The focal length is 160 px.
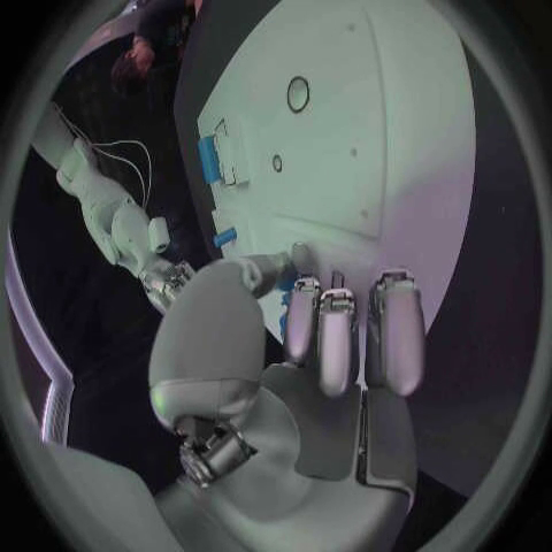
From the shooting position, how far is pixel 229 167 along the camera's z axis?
17.0 centimetres

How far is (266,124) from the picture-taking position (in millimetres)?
117

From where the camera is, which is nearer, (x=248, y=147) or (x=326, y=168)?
(x=326, y=168)

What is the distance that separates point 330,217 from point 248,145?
0.375 ft

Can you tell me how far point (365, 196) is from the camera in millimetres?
84

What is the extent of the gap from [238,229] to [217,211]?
0.297 ft

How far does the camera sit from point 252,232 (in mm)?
214

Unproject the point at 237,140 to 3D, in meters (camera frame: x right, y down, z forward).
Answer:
(-0.048, -0.125, 0.152)

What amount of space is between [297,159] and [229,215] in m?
0.18

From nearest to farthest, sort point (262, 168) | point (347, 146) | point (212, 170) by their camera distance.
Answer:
point (347, 146) < point (262, 168) < point (212, 170)

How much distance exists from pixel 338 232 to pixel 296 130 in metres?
0.07

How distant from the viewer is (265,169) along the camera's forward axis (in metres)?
0.14

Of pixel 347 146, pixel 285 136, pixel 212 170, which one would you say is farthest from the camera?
pixel 212 170

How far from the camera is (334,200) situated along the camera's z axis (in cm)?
10.1

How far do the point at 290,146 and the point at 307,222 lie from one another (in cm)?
5.3

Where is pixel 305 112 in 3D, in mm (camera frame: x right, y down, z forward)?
(18, -93, 87)

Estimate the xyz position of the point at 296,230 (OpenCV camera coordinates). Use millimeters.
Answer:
(16, -34, 145)

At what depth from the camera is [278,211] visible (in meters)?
0.15

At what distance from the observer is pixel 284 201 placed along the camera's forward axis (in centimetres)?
14.0

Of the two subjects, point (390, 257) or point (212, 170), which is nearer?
point (390, 257)

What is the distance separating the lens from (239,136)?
14.9 centimetres

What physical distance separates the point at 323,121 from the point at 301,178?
0.131ft
